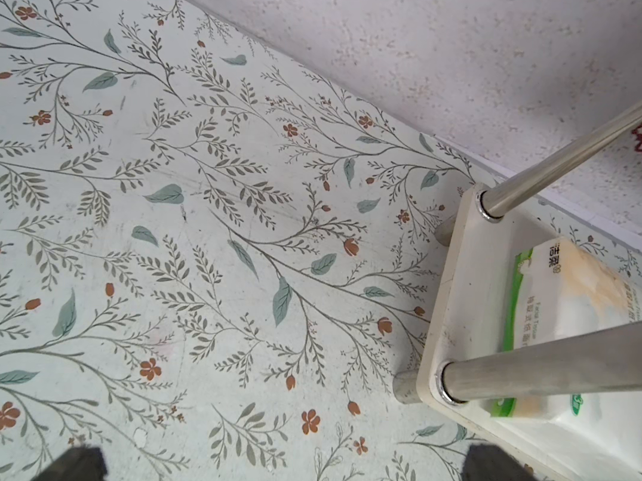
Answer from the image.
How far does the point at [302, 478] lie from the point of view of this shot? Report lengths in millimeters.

293 mm

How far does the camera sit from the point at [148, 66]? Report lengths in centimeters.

36.7 cm

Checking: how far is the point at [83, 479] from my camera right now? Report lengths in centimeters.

8.2 cm

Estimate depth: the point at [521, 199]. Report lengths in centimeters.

34.1 cm

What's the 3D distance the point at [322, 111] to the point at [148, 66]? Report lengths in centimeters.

17.4 cm

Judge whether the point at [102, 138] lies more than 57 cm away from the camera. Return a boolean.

false

